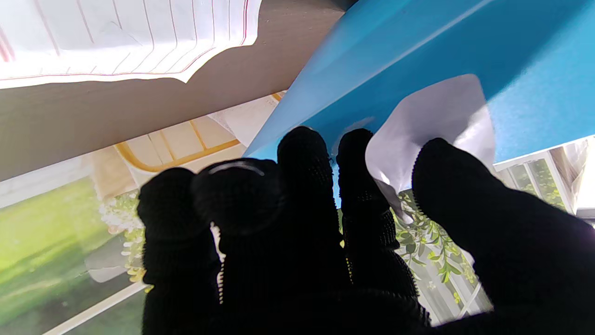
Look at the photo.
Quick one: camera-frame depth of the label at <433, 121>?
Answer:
From where the picture was taken, the label at <433, 121> is about 97 millimeters away.
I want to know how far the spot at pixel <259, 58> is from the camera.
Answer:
The depth of the spot at pixel <259, 58> is 357 millimeters.
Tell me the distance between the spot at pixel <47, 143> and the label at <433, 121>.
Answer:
The Euclidean distance from the spot at pixel <47, 143> to the label at <433, 121> measures 412 millimeters.
